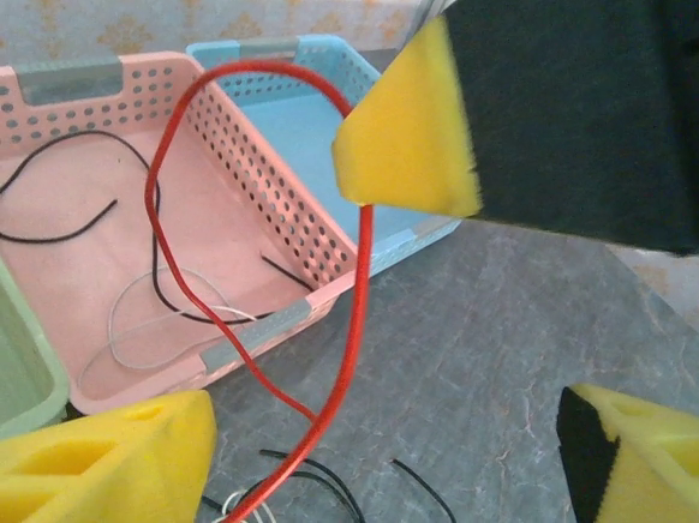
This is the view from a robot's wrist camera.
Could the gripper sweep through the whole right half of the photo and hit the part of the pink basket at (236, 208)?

no

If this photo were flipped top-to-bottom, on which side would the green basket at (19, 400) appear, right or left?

left

